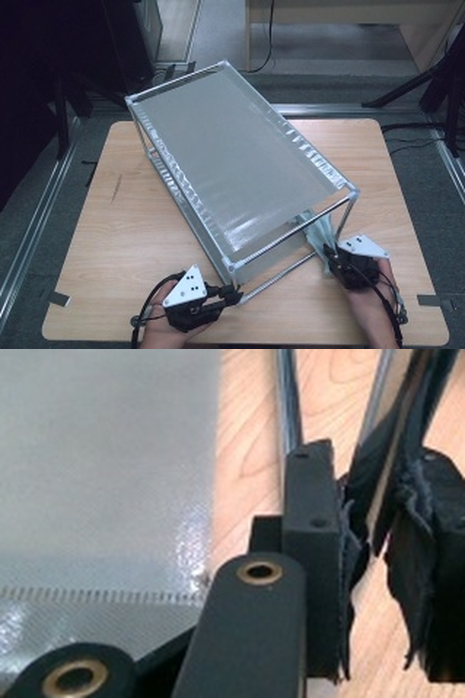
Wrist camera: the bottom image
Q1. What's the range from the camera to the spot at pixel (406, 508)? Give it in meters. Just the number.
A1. 0.087

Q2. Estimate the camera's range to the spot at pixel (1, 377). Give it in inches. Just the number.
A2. 8.6

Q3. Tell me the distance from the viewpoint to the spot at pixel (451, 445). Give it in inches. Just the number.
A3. 8.6

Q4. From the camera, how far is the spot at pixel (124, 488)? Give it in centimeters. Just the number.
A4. 18.8

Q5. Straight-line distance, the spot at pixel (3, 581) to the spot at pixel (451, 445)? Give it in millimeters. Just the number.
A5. 171

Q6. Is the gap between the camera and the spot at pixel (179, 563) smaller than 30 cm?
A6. Yep

